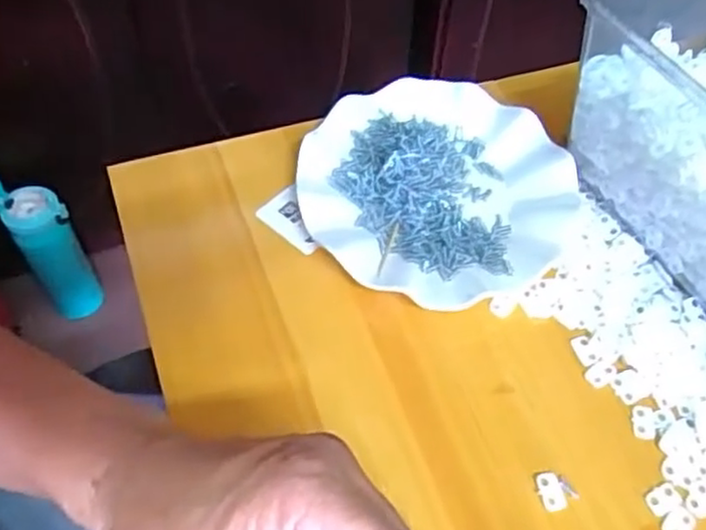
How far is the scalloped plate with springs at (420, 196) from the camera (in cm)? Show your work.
Endpoints: (297, 194), (580, 196)
Physical size ≈ 19.2 cm
Size in the image = √((580 − 297)² + (196 − 194)²) = 283 px
Focal length ≈ 700 px
Depth = focal length × physical size ÷ size in the image = 700 × 19.2 ÷ 283 = 47.5 cm
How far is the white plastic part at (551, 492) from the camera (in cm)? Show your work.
Endpoints: (545, 471), (555, 512)
Physical size ≈ 2.3 cm
Size in the image = √((555 − 545)² + (512 − 471)²) = 42 px
Depth = focal length × physical size ÷ size in the image = 700 × 2.3 ÷ 42 = 38.3 cm
